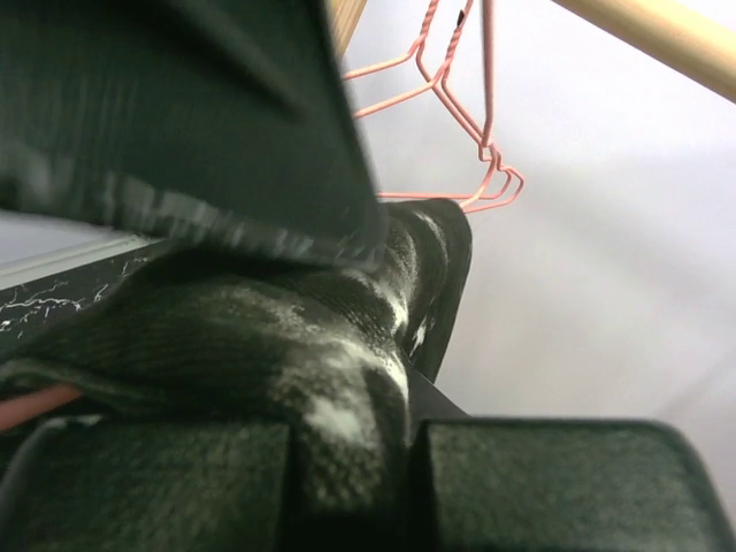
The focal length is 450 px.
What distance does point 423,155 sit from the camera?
618 mm

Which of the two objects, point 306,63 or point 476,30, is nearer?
point 306,63

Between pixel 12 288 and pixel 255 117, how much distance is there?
688mm

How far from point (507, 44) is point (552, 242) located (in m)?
0.251

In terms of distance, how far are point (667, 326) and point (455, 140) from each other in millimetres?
362

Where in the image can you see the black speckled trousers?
(346, 392)

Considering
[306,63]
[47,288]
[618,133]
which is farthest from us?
[47,288]

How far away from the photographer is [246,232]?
0.204ft

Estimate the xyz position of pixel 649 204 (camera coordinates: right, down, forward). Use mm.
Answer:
(331, -92, 534)

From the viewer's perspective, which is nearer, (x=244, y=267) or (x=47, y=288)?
(x=244, y=267)

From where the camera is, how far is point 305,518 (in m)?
0.044

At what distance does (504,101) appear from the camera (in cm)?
55.8

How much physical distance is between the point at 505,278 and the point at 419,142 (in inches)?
8.83

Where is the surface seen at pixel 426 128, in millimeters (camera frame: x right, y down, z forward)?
(72, -206, 605)

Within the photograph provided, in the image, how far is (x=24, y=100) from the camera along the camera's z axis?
0.039 metres

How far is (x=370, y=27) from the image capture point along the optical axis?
0.590m

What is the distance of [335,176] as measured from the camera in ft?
0.261

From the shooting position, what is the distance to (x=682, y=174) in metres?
0.511
